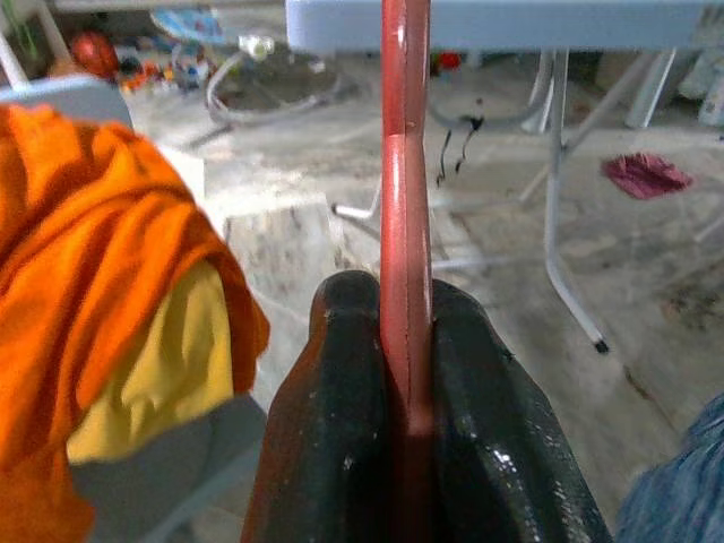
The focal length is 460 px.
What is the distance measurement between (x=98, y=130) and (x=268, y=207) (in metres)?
0.99

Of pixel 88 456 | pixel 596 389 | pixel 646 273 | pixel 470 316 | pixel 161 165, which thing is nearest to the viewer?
pixel 470 316

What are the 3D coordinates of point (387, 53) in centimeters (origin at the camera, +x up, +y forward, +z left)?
(4.1, 8.7, -0.4)

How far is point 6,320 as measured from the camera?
0.23 metres

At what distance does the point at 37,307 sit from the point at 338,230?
104.7 cm

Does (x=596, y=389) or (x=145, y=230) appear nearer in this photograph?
(x=145, y=230)

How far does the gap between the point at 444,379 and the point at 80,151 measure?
34.0 centimetres

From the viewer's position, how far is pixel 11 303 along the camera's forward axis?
233 mm

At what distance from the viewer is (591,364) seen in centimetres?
98.4

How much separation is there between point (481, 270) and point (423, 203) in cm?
112.4

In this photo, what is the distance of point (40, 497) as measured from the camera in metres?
0.25

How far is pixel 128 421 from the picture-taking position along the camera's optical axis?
27.2cm

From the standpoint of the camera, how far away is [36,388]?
0.766 feet

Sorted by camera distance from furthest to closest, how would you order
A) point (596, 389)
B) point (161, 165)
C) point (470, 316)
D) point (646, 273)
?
point (646, 273) → point (596, 389) → point (161, 165) → point (470, 316)

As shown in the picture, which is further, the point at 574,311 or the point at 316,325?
the point at 574,311

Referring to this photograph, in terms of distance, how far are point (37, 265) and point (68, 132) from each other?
12.2cm

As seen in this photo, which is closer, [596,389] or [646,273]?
[596,389]

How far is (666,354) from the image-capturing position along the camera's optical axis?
3.311 ft

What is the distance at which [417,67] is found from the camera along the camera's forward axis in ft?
0.28

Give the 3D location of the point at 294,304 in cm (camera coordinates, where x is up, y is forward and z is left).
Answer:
(-7.8, 108.0, 16.9)

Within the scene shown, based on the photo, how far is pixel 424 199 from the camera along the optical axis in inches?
3.29

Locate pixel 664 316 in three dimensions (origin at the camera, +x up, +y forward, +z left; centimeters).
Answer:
(-10.5, 108.5, -69.9)

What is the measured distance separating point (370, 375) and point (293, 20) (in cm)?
37.0
